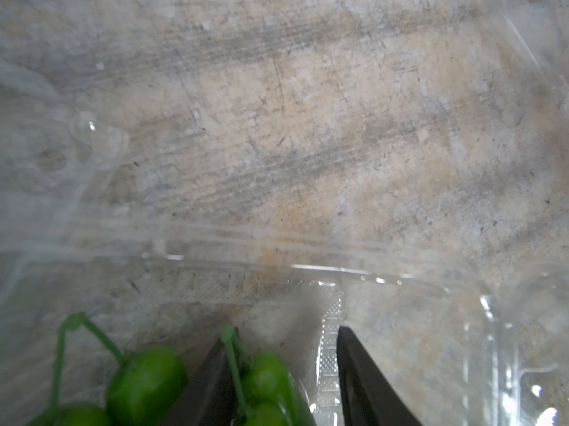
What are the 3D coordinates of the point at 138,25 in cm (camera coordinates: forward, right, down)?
(9.7, -5.9, -7.2)

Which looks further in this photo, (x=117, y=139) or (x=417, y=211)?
(x=417, y=211)

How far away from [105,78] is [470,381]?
21.7 centimetres

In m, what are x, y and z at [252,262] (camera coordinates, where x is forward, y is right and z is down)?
(0.103, -0.014, 0.020)

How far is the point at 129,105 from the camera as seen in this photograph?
0.10m

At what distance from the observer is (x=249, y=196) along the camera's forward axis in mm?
104

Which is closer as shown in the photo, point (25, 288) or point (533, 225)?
point (25, 288)

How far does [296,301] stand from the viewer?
0.348ft

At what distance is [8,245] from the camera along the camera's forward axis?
0.08 meters

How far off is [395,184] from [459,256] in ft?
0.17

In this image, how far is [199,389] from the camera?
0.07 metres

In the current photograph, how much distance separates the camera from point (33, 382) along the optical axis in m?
0.08

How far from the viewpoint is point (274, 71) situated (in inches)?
4.31

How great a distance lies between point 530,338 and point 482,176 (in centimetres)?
9.4

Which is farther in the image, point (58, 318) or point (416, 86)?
point (416, 86)

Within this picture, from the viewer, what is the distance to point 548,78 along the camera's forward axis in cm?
15.6

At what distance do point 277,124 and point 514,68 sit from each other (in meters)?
0.16
